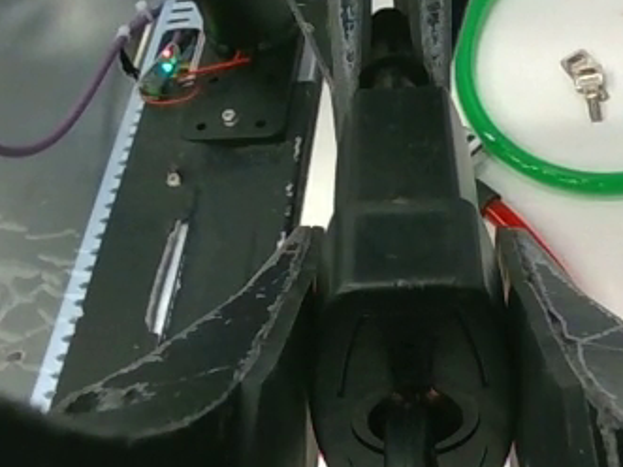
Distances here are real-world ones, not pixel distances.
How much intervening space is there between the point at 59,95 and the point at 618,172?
38.6 cm

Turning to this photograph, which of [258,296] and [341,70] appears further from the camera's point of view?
[341,70]

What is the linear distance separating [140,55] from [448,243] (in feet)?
1.703

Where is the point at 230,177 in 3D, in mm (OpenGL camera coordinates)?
(-48, 35, -512)

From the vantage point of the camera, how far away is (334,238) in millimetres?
114

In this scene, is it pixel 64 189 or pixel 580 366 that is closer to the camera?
pixel 580 366

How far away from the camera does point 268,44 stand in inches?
21.52

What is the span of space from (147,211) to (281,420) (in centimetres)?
42.8

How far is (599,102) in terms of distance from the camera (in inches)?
18.66

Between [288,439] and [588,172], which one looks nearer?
[288,439]

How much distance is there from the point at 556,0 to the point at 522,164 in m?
0.145

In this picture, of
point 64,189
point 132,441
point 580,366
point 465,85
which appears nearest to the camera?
point 132,441

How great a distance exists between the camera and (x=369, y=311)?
0.342 ft

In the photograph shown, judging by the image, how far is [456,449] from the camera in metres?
0.113

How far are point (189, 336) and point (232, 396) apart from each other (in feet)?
0.073

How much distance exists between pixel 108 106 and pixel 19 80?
0.277 feet

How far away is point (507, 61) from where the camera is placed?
51.1cm

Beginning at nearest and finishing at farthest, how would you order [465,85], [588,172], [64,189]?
[588,172], [465,85], [64,189]

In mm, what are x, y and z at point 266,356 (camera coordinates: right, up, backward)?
(-4, -13, -91)

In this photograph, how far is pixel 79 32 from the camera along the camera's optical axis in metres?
0.626

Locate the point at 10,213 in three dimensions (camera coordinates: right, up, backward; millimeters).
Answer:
(-187, 14, -544)

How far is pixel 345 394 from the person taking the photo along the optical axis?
11.1 cm

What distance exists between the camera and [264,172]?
508 mm
